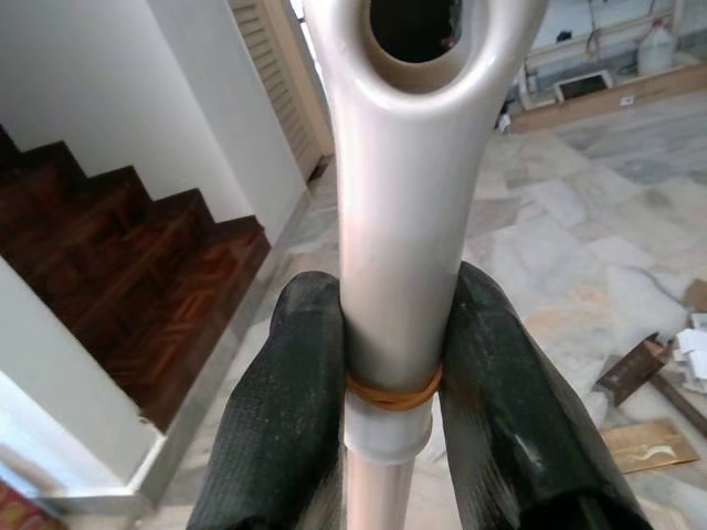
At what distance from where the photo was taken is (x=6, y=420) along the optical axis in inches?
36.94

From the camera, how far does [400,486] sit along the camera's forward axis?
0.12 m

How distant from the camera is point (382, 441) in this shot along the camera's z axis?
99 mm

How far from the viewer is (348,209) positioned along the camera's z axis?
0.07 metres

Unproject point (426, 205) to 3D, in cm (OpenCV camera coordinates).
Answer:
(1.0, -0.8, 6.5)

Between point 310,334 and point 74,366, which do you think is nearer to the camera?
point 310,334

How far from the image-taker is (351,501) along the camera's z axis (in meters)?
0.13

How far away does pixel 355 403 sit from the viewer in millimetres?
92

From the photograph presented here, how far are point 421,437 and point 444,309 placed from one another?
0.133ft

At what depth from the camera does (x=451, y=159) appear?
6.2cm

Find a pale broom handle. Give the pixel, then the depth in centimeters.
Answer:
(402, 221), 6.6 centimeters

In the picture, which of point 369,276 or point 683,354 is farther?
point 683,354

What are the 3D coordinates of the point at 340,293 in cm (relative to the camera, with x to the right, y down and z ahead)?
(-0.3, 0.5, 8.2)

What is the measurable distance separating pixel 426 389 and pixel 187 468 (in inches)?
49.55

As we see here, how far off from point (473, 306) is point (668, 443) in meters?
0.97

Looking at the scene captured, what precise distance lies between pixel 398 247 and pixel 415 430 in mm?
50

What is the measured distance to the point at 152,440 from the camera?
3.693 feet

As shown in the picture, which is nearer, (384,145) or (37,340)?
(384,145)
